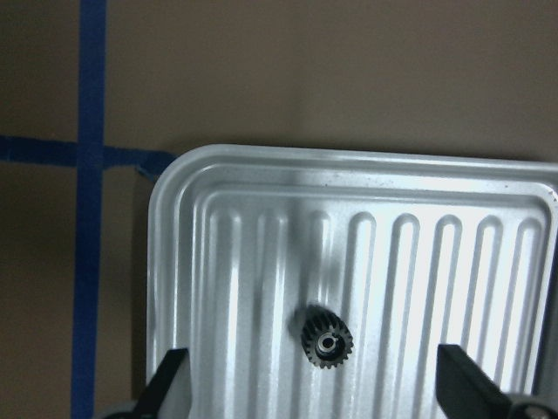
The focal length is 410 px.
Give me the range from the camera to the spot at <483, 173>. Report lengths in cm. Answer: 18.2 centimetres
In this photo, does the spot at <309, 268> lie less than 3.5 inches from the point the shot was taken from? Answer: No
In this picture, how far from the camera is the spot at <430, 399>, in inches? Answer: 7.8 inches
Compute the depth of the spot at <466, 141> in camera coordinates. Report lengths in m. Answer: 0.183 metres
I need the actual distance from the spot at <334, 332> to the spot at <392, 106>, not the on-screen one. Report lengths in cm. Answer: 10.1 centimetres
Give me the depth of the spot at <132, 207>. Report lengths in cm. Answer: 17.0 centimetres
